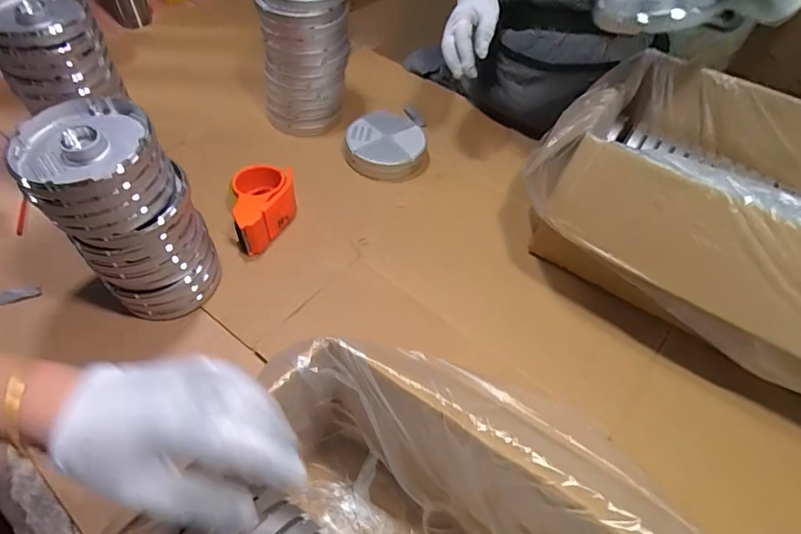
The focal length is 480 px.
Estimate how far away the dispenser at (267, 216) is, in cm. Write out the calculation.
Edges: (259, 164), (258, 255)
Actual size ≈ 13.5 cm
Apparent size = √((259 − 258)² + (255 − 164)²) = 91 px
Distance from the camera = focal length × actual size ÷ apparent size = 480 × 13.5 ÷ 91 = 71.2 cm
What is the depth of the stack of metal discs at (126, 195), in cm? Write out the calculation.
Edges: (54, 105), (189, 313)
Actual size ≈ 29.6 cm
Apparent size = √((189 − 54)² + (313 − 105)²) = 248 px
Distance from the camera = focal length × actual size ÷ apparent size = 480 × 29.6 ÷ 248 = 57.3 cm
